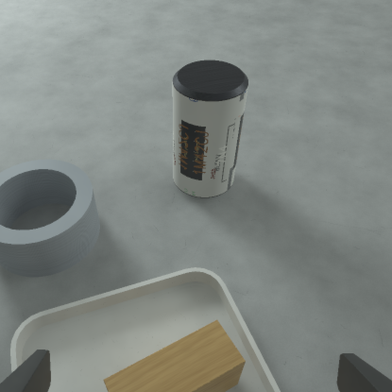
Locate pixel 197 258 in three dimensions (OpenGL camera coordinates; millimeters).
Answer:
(2, -57, -354)

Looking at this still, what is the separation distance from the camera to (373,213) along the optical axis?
403 millimetres

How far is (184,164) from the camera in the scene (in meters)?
0.380

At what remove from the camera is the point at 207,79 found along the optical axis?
13.27 inches

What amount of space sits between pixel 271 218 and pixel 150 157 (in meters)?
0.156

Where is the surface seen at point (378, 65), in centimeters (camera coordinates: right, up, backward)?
(27.3, 19.6, -61.9)

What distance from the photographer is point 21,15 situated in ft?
2.424

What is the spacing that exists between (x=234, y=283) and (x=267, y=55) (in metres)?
0.431

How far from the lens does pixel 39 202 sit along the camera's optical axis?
1.272ft

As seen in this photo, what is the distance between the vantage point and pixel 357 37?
2.258 ft

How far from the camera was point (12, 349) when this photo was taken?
266 mm

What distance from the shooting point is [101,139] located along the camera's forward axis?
0.473 meters

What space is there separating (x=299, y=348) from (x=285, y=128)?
28.5 cm

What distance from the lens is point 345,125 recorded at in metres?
0.507

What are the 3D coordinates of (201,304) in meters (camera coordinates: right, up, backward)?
(0.005, -0.089, -0.318)

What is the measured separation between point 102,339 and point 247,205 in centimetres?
19.6
